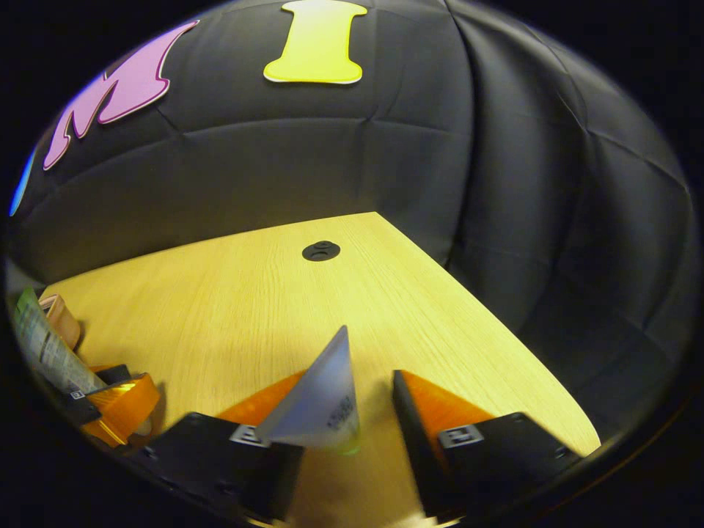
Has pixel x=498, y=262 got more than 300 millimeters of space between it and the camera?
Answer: yes
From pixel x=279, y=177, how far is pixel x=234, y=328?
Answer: Roughly 294 millimeters.
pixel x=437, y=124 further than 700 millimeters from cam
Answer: no
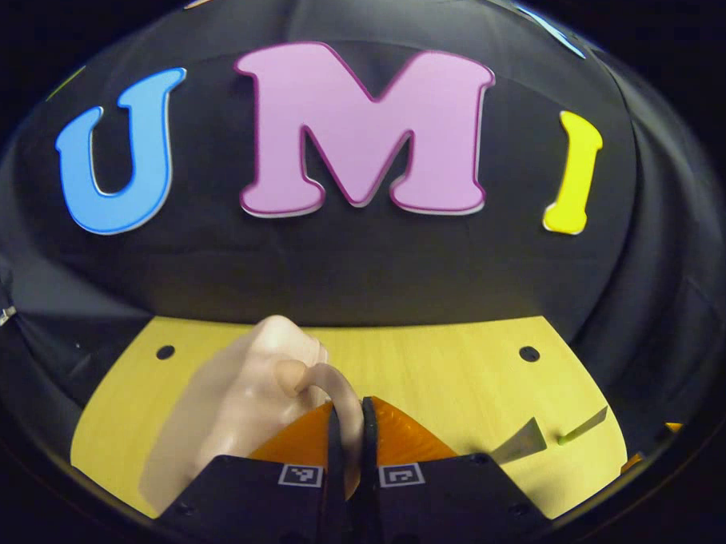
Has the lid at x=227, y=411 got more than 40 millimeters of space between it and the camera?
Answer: yes
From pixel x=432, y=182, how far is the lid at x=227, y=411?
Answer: Roughly 348 millimeters.
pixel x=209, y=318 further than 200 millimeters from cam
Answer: yes
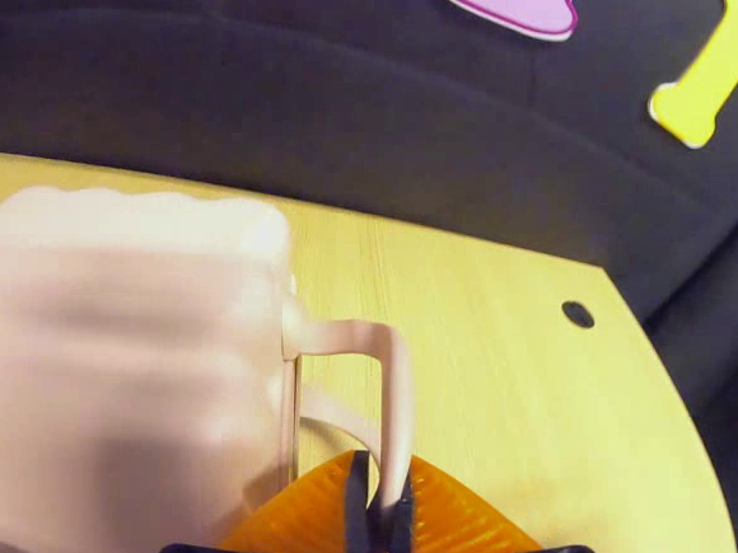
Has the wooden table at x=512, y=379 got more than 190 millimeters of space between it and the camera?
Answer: yes
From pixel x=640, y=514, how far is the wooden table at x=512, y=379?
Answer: Roughly 245 millimeters.
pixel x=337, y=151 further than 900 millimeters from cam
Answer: no
